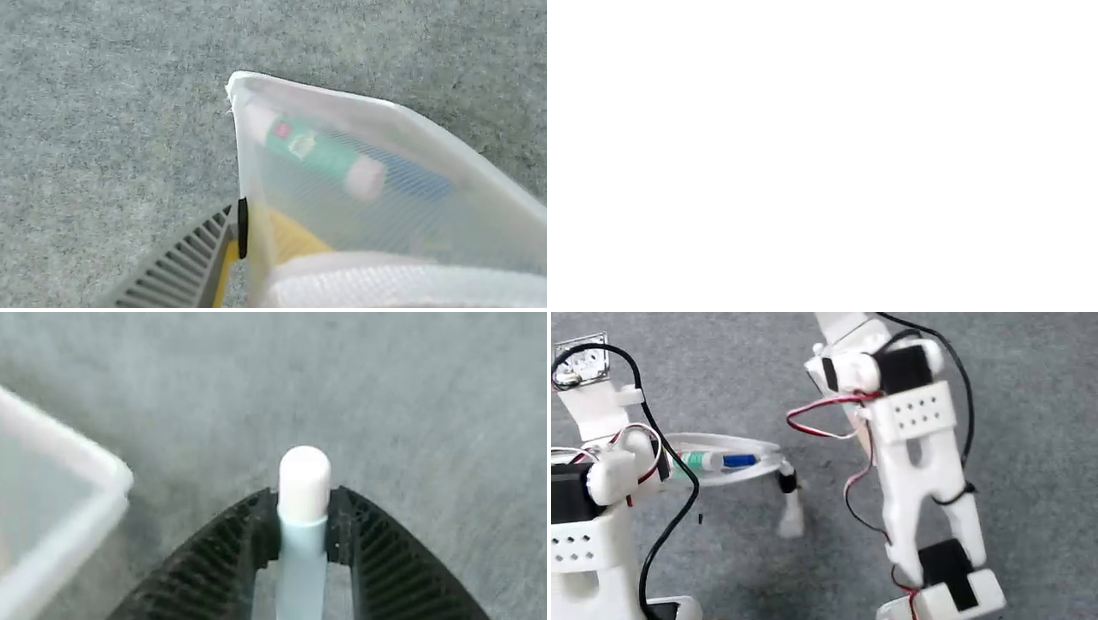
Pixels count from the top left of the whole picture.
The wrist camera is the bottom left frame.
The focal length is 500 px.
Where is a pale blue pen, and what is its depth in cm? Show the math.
Pixel: (300, 568)
Edge pixels: (277, 578), (325, 578)
Span in the image = 325 - 277 = 48 px
Actual span ~ 1.3 cm
Depth = focal length * actual span / span in the image = 500 * 1.3 / 48 = 13.5 cm
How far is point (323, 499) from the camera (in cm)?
12.8
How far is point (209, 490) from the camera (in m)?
0.296
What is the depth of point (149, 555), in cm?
28.4
